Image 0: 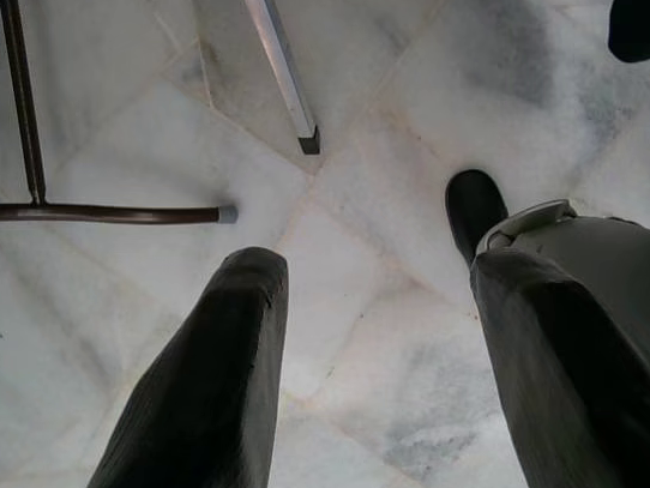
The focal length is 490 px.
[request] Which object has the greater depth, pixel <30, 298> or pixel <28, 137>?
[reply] pixel <30, 298>
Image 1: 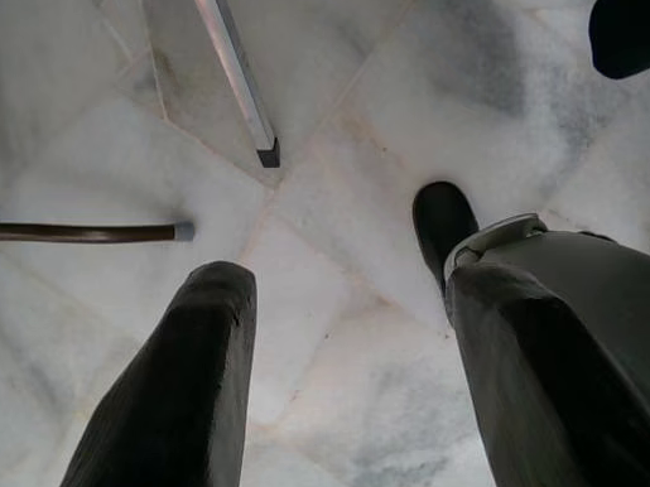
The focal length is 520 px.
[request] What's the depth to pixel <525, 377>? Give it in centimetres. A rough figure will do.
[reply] 7
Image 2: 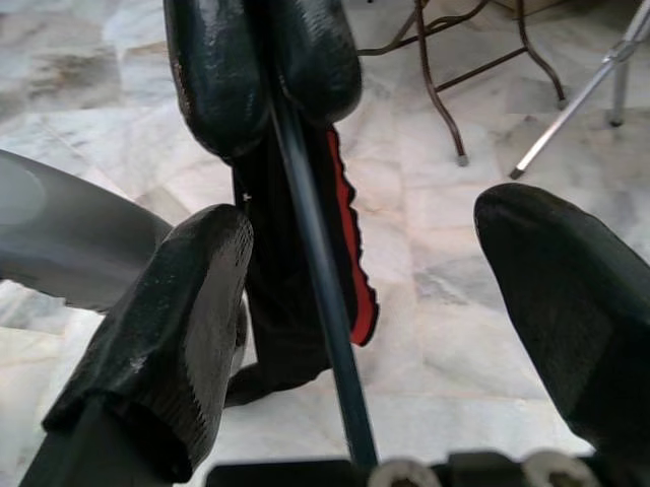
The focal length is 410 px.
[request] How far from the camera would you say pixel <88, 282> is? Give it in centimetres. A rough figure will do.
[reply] 29
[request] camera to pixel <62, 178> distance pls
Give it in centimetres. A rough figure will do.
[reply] 27
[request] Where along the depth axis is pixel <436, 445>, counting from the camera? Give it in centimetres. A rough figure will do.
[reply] 70
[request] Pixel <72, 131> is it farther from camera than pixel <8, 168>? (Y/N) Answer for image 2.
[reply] Y
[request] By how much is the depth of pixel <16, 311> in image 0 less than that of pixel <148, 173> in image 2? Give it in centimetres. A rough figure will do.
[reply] 21
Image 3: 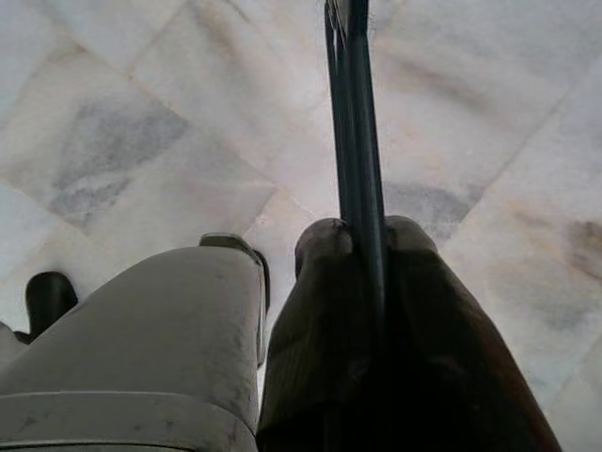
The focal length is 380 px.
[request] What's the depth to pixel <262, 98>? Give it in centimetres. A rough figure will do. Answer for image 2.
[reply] 9
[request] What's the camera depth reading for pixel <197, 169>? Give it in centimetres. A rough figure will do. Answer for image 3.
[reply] 62
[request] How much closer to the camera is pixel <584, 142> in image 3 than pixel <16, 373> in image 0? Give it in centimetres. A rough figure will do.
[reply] 15
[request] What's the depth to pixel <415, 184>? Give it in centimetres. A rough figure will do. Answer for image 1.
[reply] 63
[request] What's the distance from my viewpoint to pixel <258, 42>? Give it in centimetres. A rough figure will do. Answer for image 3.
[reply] 63
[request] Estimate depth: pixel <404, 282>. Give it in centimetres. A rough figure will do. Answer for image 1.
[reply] 64
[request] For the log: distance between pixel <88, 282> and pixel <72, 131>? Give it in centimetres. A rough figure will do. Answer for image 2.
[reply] 100
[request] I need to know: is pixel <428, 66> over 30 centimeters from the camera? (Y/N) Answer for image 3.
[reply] Y
